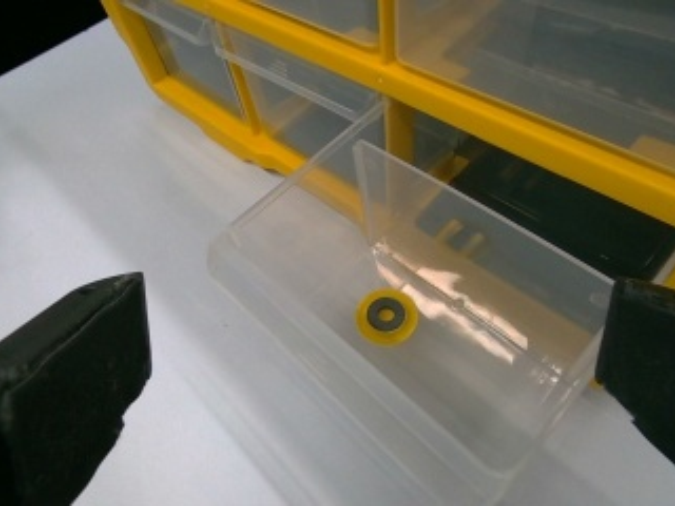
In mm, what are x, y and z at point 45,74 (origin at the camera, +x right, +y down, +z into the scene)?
(-293, -179, 450)

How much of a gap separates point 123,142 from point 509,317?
1.057ft

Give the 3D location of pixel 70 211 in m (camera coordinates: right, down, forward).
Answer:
(-0.196, -0.030, 0.330)

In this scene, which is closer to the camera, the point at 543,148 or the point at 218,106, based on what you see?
the point at 543,148

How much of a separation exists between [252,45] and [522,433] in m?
0.23

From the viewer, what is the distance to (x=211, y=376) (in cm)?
24.2

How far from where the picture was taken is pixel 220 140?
0.34m

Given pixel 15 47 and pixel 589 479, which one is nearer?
pixel 589 479

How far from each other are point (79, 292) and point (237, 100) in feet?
0.81

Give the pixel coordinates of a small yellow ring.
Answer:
(387, 317)

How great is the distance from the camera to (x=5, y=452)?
54 millimetres

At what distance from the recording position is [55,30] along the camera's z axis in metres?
0.52

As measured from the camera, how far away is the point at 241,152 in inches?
12.81

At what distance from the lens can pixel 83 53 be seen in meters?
0.46

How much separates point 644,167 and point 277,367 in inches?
7.16

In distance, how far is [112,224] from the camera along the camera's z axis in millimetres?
317

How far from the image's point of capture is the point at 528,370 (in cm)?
22.2

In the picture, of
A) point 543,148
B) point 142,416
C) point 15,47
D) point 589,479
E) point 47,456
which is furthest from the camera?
point 15,47
